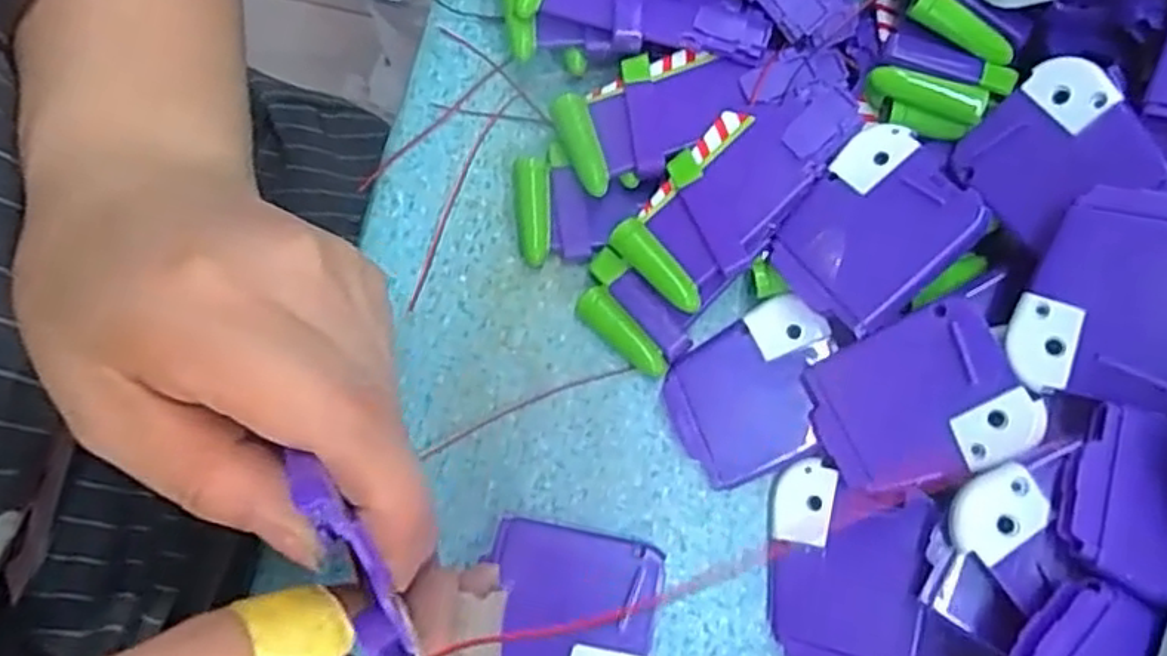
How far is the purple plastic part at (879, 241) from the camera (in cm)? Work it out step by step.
Edge pixels: (788, 289), (942, 154)
True size ≈ 6.6 cm
Apparent size = √((942 - 788)² + (289 - 154)²) = 205 px
Focal length ≈ 820 px
Distance from the camera = focal length · true size / apparent size = 820 · 6.6 / 205 = 26.4 cm
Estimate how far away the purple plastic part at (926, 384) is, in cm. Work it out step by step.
Edge pixels: (825, 454), (1008, 362)
True size ≈ 6.4 cm
Apparent size = √((1008 - 825)² + (454 - 362)²) = 205 px
Distance from the camera = focal length · true size / apparent size = 820 · 6.4 / 205 = 25.6 cm
